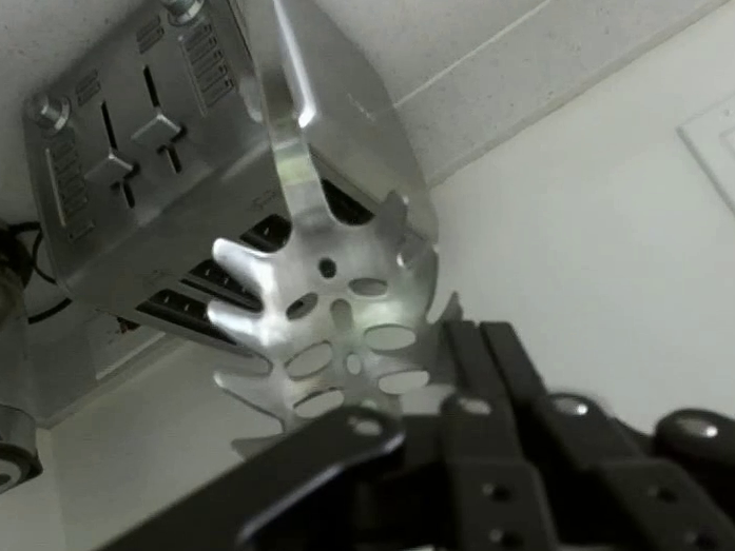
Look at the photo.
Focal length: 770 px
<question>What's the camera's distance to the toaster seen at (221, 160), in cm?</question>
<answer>52.6 cm from the camera.</answer>
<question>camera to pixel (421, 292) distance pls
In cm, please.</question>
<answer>Depth: 18.3 cm.</answer>
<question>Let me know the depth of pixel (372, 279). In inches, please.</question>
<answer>I'd estimate 7.3 in.</answer>
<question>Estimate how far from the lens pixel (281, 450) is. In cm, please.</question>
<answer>It's roughly 11.3 cm from the lens.</answer>
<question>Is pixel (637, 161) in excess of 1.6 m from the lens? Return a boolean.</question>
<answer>false</answer>
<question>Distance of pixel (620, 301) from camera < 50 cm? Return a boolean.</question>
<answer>false</answer>
